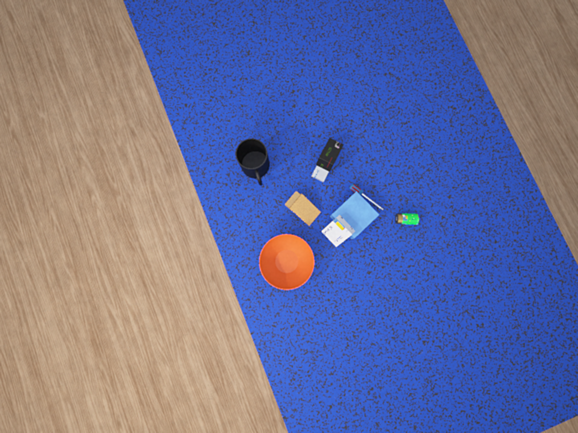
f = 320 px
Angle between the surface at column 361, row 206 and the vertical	90°
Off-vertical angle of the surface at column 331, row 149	77°
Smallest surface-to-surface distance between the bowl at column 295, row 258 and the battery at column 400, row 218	0.273 metres
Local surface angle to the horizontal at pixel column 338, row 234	52°
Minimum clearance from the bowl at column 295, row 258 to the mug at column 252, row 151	0.156 metres
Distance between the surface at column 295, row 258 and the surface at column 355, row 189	0.278 metres
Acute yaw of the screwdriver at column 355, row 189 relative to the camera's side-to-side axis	38°
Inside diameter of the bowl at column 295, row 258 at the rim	0.155 metres
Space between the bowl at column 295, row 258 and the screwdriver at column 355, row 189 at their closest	0.218 metres
